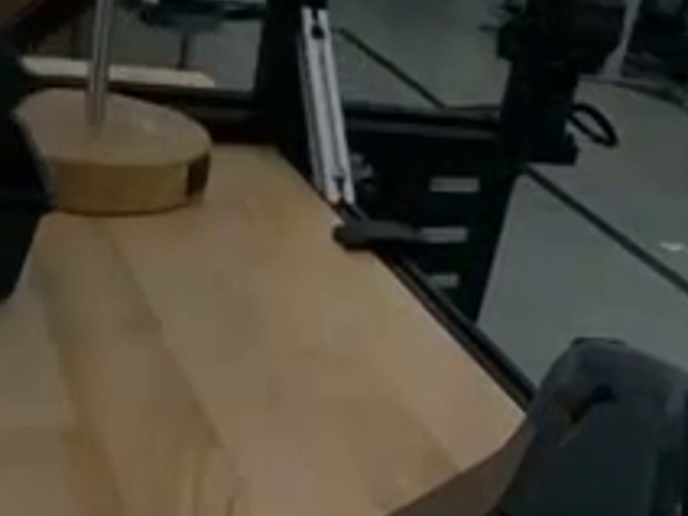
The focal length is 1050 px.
1. which is nearer, the point at (533, 69) or the point at (180, 498)
the point at (180, 498)
2. Distance of the point at (455, 436) from the lens? A rough figure will do.
497 mm
3. What's the z-distance of the point at (82, 293) from the camera? A rough figure will do.
571 mm
4. Is the camera closer to the point at (154, 459) than to the point at (644, 446)? Write 1 for yes and 0 for no.
0
